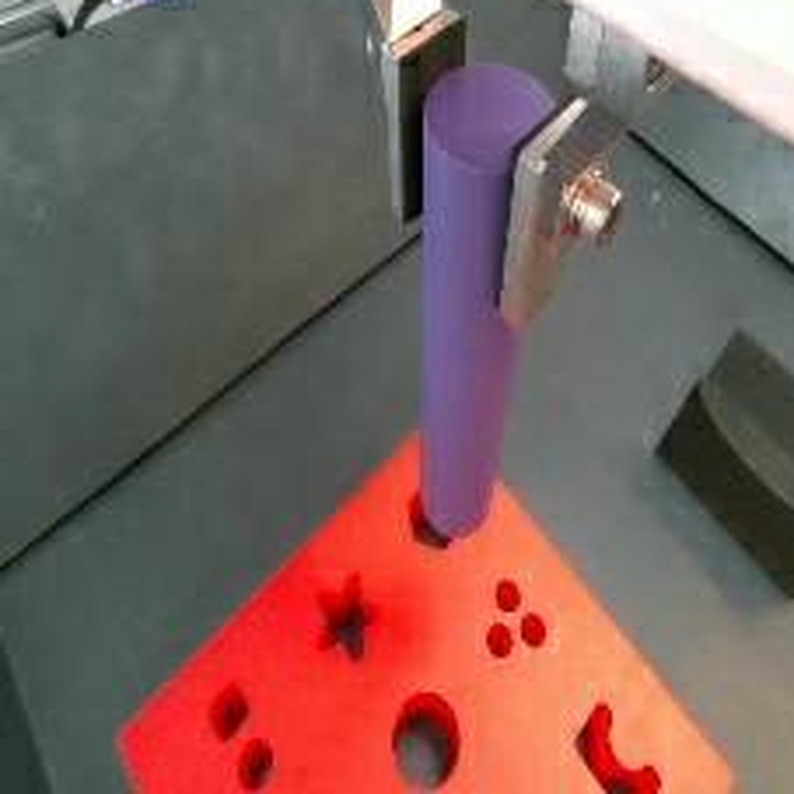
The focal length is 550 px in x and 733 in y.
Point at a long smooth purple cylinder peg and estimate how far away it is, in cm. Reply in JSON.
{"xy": [466, 323], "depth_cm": 16.1}
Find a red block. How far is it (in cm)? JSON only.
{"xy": [316, 652], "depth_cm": 30.0}
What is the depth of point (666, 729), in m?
0.293
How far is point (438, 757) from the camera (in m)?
0.313
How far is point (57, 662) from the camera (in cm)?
33.4
